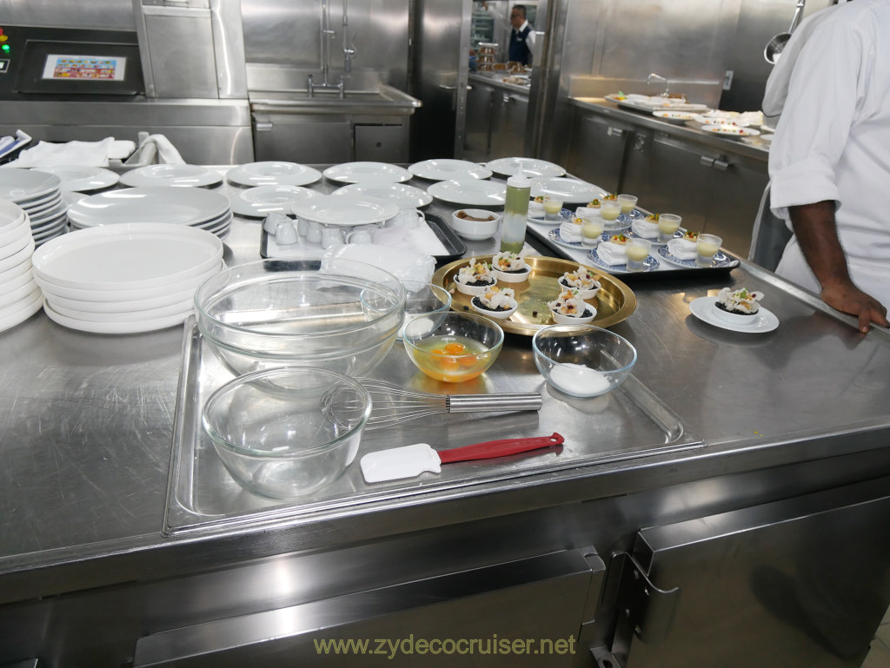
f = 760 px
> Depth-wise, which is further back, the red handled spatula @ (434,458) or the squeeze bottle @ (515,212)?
It would be the squeeze bottle.
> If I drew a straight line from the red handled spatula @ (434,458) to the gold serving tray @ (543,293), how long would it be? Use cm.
Around 51.3 cm, point to point.
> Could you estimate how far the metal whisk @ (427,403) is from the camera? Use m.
0.999 m from the camera.
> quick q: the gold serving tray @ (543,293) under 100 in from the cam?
yes
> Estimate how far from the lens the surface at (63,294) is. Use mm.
1077 mm.
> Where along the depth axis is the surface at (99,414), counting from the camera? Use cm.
Roughly 95.5 cm.
